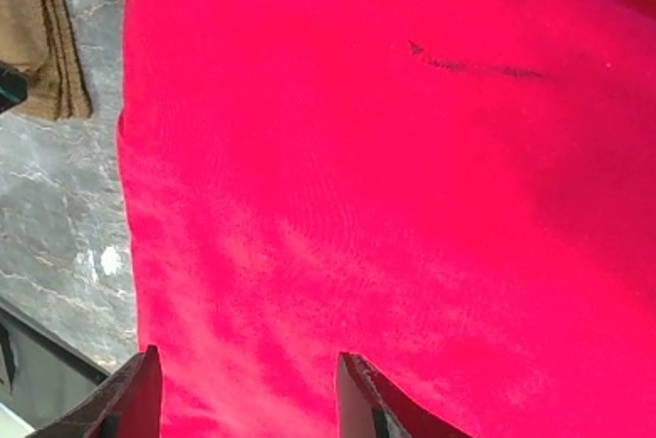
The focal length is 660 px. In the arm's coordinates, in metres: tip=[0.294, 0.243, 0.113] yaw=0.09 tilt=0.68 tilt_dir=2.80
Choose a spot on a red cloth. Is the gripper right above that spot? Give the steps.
Red cloth: pixel (478, 170)
Where the gripper would land: (391, 236)
Offset right in the image ≈ 0.022 m
Offset up in the image ≈ 0.027 m
Image right, in the arm's axes = (cos(yaw), sin(yaw)) = (cos(0.09), sin(0.09)) = (0.996, 0.090)
Image up, in the arm's axes = (-sin(yaw), cos(yaw)) = (-0.090, 0.996)
Move = offset right * image right + offset up * image up = 0.022 * (0.996, 0.090) + 0.027 * (-0.090, 0.996) = (0.019, 0.029) m
New position = tip + move = (0.294, 0.243) + (0.019, 0.029) = (0.313, 0.272) m
Length of the move = sqrt(0.019^2 + 0.029^2) = 0.035 m
Lined up (within 0.02 m)? 0.035 >= 0.02, so no
